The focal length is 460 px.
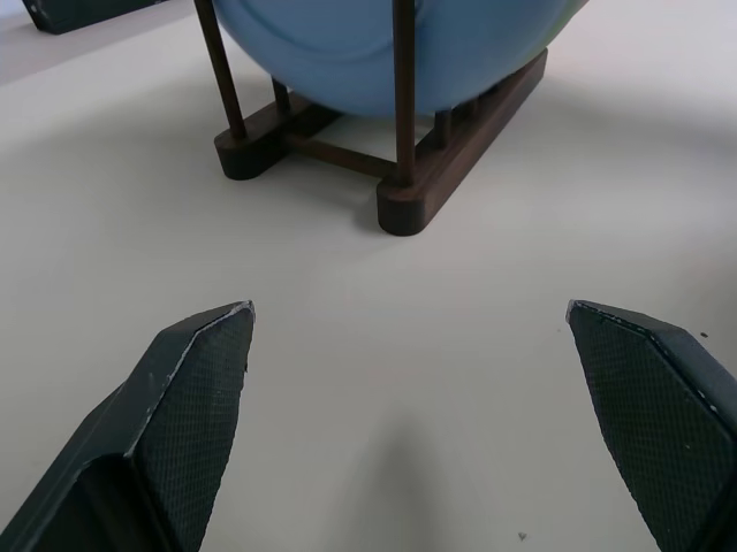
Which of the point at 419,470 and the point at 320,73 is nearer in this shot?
the point at 419,470

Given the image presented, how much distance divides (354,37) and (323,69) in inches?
0.91

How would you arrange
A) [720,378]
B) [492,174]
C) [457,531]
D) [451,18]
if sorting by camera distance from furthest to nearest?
[492,174]
[451,18]
[457,531]
[720,378]

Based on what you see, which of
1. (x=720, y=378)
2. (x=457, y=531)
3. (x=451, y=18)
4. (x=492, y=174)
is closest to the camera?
(x=720, y=378)

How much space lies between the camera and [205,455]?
0.074m

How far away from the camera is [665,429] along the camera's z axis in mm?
69

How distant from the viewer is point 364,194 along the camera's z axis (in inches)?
9.08

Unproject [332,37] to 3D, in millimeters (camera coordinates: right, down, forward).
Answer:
(-14, -96, 181)

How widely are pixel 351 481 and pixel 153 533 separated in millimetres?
75

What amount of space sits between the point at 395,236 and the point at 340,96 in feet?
0.225

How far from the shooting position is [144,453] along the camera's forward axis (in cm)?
5.8

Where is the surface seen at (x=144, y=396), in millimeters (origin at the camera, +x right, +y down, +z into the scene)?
(-31, 17, 63)

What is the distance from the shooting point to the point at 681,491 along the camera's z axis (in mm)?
66

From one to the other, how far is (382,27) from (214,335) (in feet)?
0.464

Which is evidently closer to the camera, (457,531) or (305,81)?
(457,531)

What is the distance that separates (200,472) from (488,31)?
0.165m

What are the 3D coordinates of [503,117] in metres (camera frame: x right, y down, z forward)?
(0.079, -0.092, 0.262)

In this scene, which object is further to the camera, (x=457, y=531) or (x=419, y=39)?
(x=419, y=39)

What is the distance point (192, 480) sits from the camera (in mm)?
69

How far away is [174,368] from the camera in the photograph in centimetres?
6.6

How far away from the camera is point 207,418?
0.076m

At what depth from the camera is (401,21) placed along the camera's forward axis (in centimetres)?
15.2
